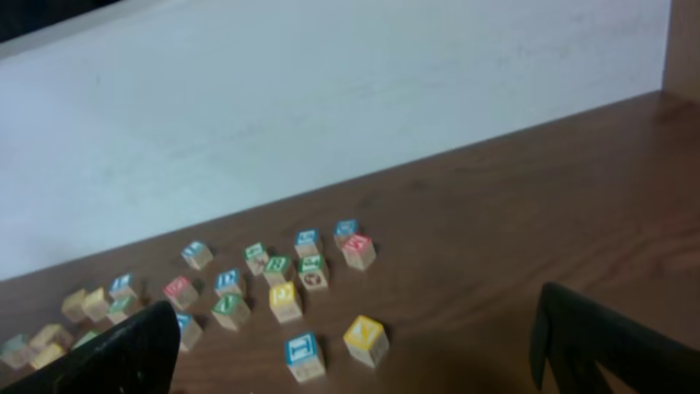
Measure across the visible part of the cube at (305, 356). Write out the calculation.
Physical span ≈ 3.3 cm
Opposite edges: (287, 363), (320, 352)
Span in the image = √((320 − 287)² + (363 − 352)²) = 35 px
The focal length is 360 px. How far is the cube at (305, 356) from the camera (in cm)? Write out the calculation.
Distance = focal length × physical span ÷ span in the image = 360 × 3.3 ÷ 35 = 33.9 cm
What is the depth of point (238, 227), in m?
0.629
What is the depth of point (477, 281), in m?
0.392
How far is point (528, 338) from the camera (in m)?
0.324
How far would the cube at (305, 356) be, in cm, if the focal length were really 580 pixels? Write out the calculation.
Distance = focal length × physical span ÷ span in the image = 580 × 3.3 ÷ 35 = 54.7 cm
